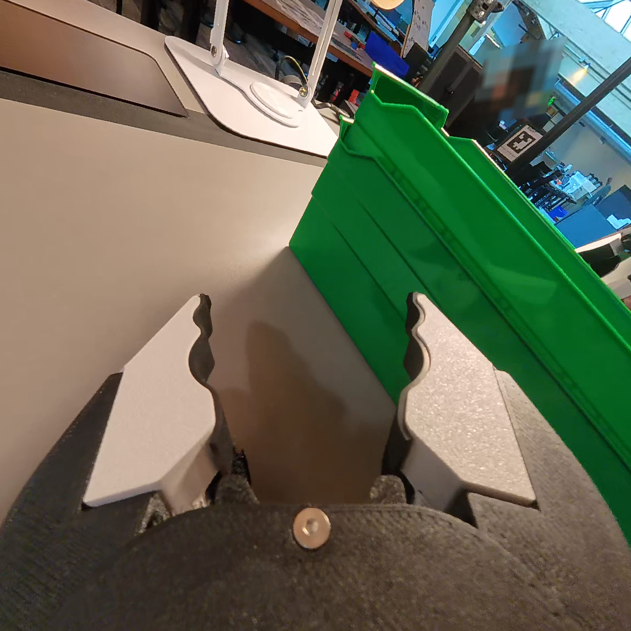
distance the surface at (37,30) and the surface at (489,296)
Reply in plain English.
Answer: It comes to 379 mm.
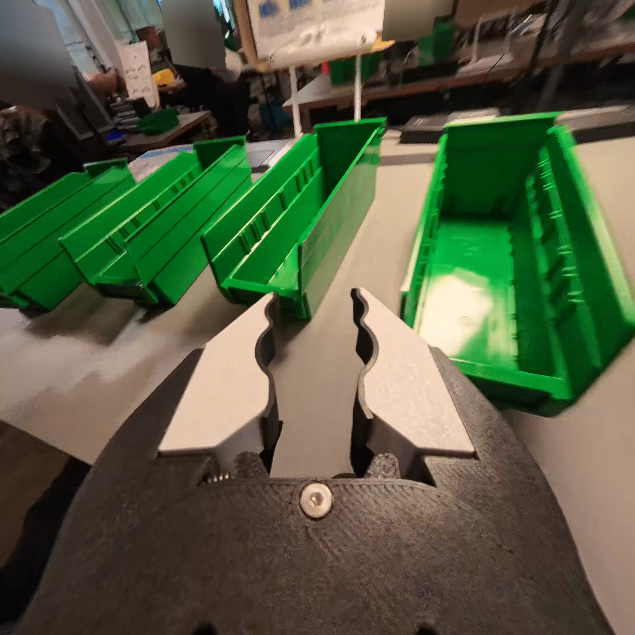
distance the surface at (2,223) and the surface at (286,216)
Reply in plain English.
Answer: It comes to 438 mm.
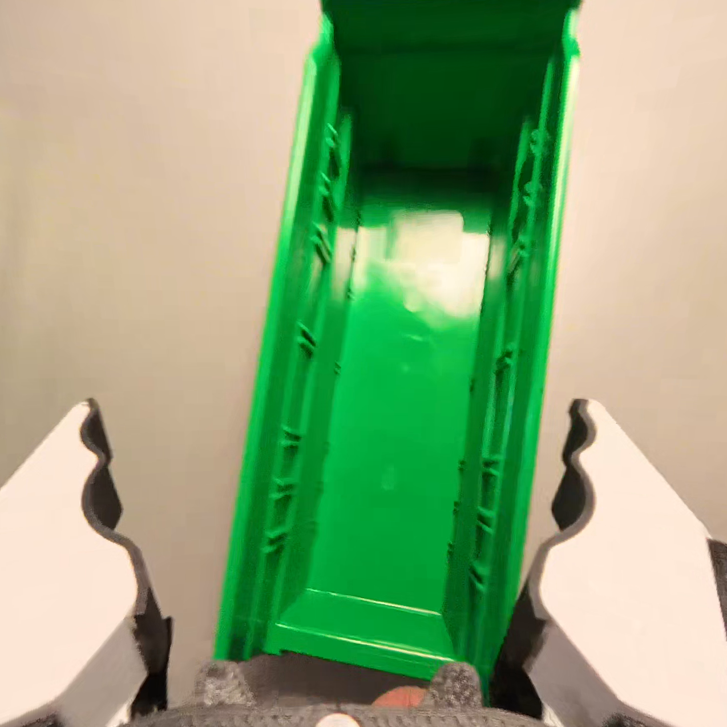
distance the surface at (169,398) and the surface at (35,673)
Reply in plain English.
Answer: It comes to 248 mm.
